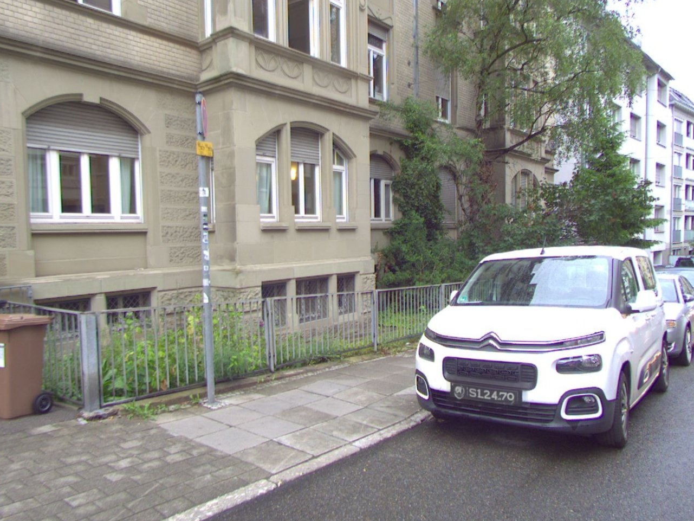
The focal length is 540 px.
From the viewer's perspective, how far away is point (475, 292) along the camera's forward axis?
615cm

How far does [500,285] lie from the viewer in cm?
703

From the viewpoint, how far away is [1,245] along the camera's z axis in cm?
722

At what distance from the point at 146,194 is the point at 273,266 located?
2.65m

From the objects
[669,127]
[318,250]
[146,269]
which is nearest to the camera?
[146,269]

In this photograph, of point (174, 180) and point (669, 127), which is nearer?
point (174, 180)

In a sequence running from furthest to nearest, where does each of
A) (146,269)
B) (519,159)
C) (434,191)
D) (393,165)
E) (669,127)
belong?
(669,127) > (519,159) > (434,191) > (393,165) > (146,269)

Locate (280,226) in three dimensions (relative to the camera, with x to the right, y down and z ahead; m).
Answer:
(-1.30, -0.62, 10.31)

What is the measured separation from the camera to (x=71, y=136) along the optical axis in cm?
826

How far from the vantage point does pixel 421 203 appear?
16.4m

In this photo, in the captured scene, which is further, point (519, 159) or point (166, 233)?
point (519, 159)

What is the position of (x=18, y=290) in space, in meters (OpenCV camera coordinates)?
(-4.74, 0.41, 7.37)

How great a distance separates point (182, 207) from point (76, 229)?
81.1 inches

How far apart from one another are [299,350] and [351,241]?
175 inches

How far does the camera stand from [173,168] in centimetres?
954

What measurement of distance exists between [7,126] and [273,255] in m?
4.85

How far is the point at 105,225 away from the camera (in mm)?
8583

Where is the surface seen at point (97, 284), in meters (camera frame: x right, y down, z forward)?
(-4.03, 0.38, 8.37)

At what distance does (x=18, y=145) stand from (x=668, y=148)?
44.8 meters

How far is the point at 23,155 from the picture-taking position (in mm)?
7451

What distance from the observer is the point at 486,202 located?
16.3 meters

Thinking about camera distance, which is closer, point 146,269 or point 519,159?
point 146,269

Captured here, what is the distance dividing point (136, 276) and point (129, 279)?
0.47 ft
